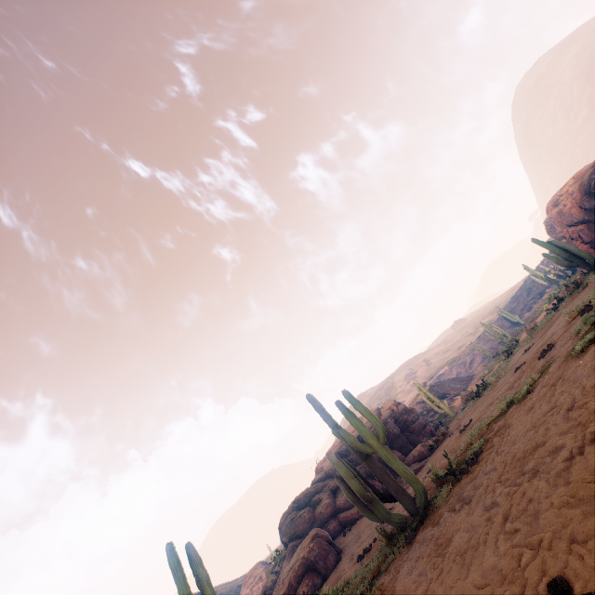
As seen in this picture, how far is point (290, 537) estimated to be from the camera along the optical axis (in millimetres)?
17859

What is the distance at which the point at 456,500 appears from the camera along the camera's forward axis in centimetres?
541

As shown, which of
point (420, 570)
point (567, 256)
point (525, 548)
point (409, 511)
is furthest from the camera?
point (567, 256)

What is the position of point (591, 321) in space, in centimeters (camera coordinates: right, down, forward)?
(664, 54, 671)

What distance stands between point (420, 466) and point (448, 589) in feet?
39.9

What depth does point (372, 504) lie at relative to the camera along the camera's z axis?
686 cm

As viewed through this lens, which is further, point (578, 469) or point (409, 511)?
point (409, 511)

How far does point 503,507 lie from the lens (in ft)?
11.5

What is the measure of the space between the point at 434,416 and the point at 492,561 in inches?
1243

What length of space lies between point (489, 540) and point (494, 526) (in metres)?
0.18

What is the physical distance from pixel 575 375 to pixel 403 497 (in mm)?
4542

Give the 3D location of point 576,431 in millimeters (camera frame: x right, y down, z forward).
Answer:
(3168, 1523, 3373)

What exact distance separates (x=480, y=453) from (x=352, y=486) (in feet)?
9.46

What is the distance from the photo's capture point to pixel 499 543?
9.63ft

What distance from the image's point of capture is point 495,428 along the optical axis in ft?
23.7

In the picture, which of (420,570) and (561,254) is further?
(561,254)

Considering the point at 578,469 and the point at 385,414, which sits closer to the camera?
the point at 578,469

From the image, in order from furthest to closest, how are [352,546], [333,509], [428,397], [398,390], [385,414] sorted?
[398,390] → [428,397] → [385,414] → [333,509] → [352,546]

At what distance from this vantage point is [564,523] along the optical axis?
2.34 meters

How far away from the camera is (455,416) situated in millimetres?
20203

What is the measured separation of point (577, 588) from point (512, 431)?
182 inches

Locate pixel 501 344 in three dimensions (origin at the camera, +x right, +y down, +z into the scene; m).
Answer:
(36.95, 8.50, 53.88)

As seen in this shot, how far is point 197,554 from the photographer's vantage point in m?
7.67
